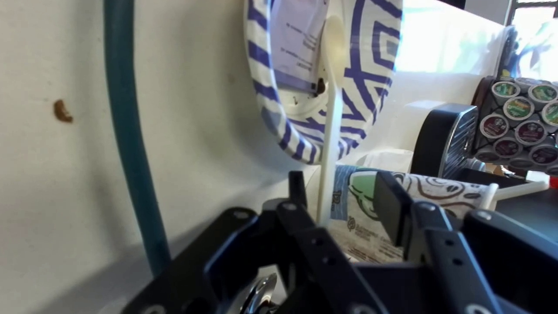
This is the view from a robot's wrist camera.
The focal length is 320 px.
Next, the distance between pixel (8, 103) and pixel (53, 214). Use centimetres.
4.0 cm.
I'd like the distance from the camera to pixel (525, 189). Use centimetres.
17.1 cm.
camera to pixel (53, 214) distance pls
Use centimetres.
11.2 cm.
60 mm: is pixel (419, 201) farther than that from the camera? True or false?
True.
